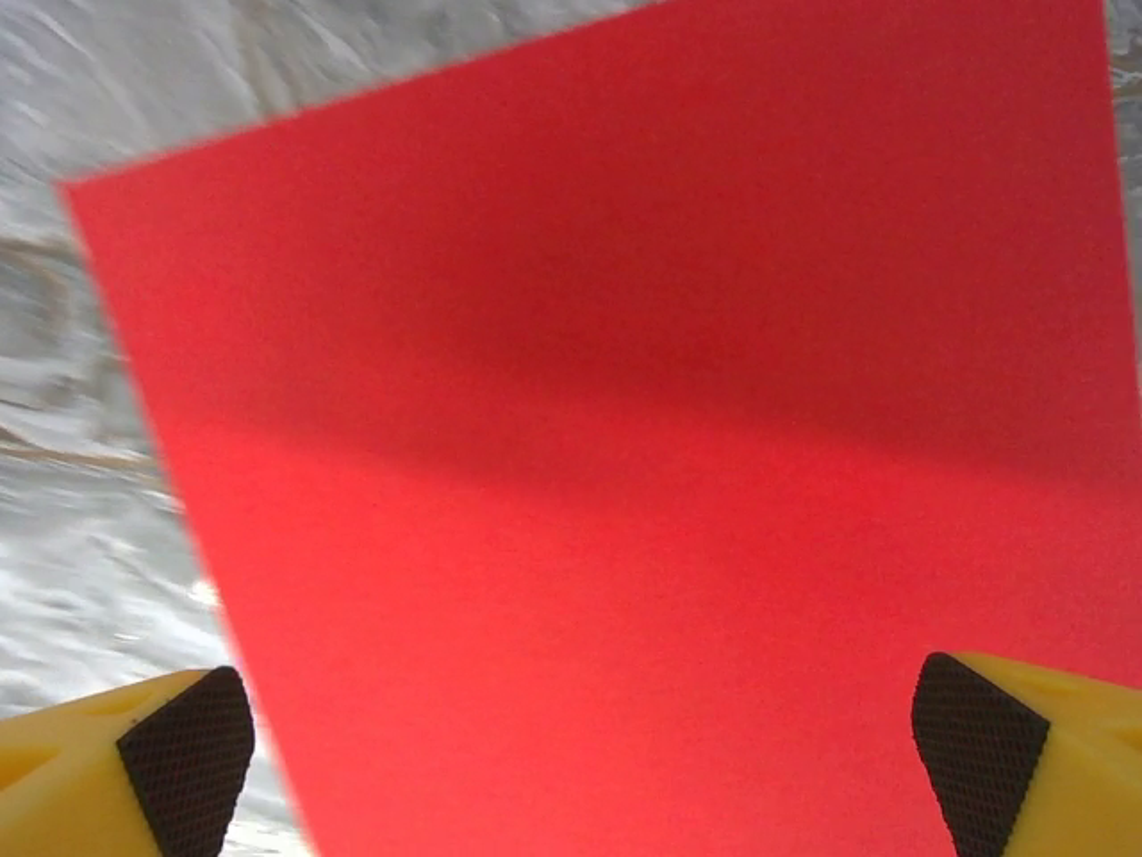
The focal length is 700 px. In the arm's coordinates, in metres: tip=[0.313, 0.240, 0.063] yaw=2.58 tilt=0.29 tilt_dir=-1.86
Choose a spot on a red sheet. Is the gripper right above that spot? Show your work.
Red sheet: pixel (643, 465)
Going straight down, the gripper lands at: (597, 563)
Gap right in the image ≈ 0.009 m
Gap up in the image ≈ 0.021 m
Image right, in the arm's axes = (cos(yaw), sin(yaw)) = (cos(2.58), sin(2.58)) = (-0.846, 0.533)
Image up, in the arm's axes = (-sin(yaw), cos(yaw)) = (-0.533, -0.846)
Move = gap right · image right + gap up · image up = 0.009 · (-0.846, 0.533) + 0.021 · (-0.533, -0.846) = (-0.019, -0.013) m
New position = tip + move = (0.313, 0.240) + (-0.019, -0.013) = (0.294, 0.227) m
Distance to move = √((-0.019)² + (-0.013)²) = 0.023 m
Lined up (within 0.02 m)? 0.023 ≥ 0.02, so no
